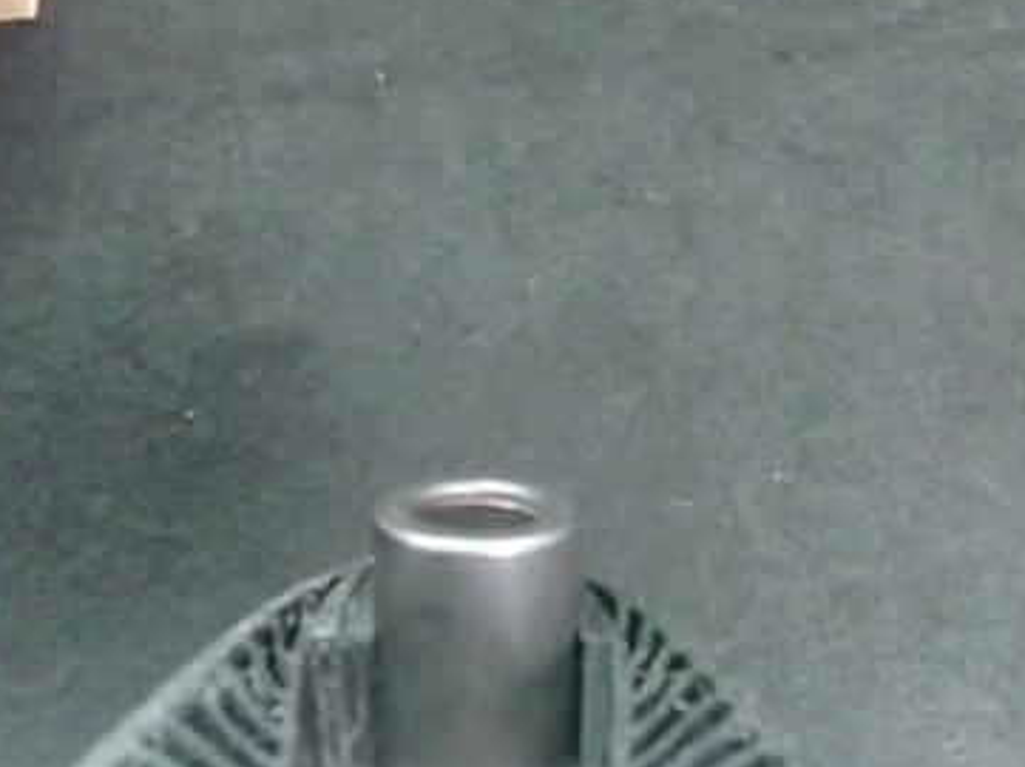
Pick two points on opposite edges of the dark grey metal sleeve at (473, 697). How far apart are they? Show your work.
Physical size ≈ 1.9 cm
Opposite edges: (376, 697), (577, 697)
Size in pixels = 577 - 376 = 201 px
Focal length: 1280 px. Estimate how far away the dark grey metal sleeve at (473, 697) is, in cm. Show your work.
Depth = focal length * physical size / size in pixels = 1280 * 1.9 / 201 = 12.1 cm
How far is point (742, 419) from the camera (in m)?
0.202
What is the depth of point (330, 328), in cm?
20.6
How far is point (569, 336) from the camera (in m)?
0.204
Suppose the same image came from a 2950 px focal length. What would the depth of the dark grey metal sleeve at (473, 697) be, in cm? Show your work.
Depth = focal length * physical size / size in pixels = 2950 * 1.9 / 201 = 27.9 cm
